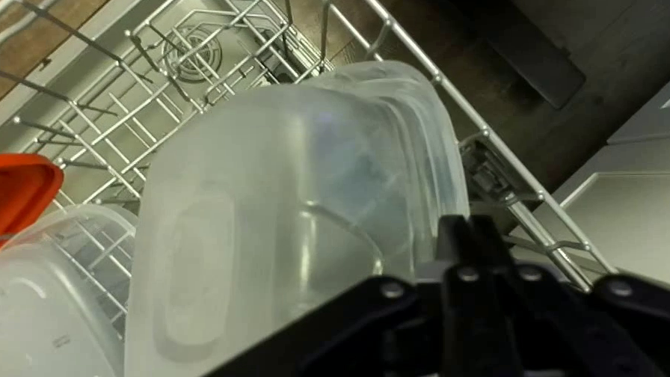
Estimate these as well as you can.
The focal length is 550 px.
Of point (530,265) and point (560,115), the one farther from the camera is point (560,115).
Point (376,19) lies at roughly 0.999 m from the camera.
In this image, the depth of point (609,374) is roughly 0.084 m.
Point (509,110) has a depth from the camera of 1.002 m.
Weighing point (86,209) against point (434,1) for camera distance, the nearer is point (86,209).
